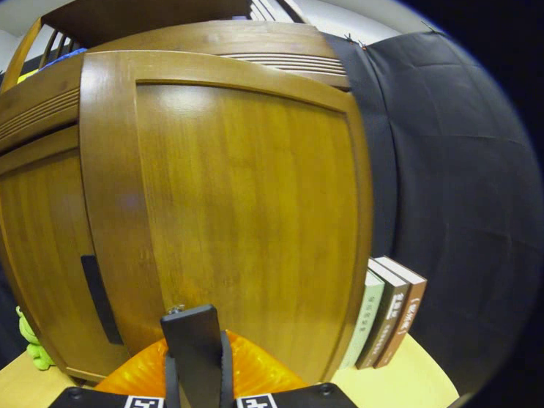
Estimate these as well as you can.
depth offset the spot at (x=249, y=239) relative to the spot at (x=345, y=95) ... -6 centimetres
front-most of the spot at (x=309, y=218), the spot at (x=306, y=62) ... The spot at (x=309, y=218)
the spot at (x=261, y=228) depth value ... 19 centimetres
